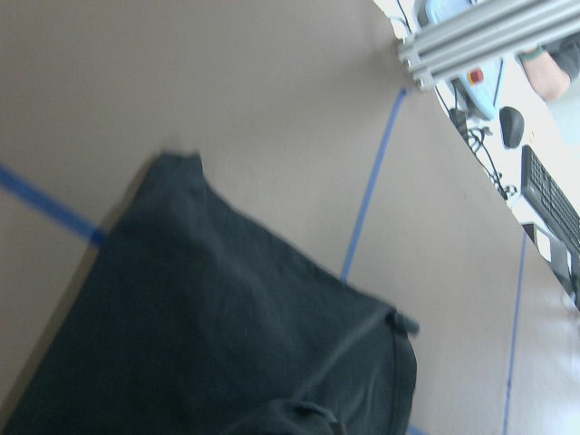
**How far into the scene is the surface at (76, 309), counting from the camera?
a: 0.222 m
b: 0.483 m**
a

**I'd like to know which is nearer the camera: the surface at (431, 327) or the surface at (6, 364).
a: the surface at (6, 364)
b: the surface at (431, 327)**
a

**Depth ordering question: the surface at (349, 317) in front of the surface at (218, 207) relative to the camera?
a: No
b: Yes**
a

